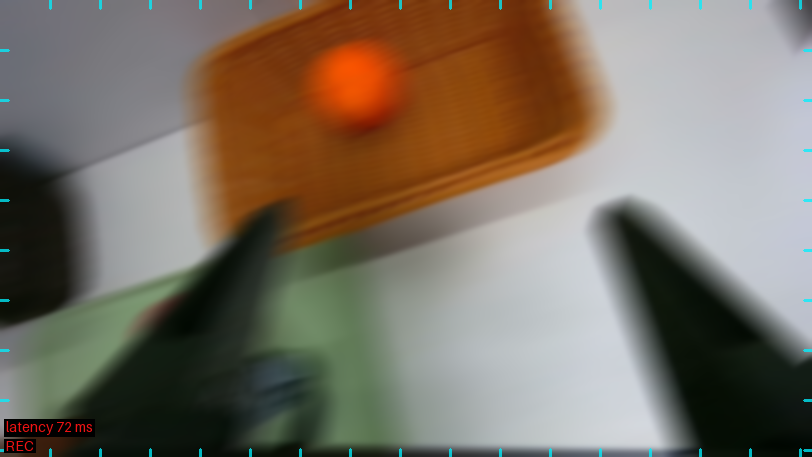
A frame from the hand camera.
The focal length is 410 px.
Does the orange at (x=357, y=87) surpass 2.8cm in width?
yes
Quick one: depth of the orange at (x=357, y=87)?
Its depth is about 32.2cm.
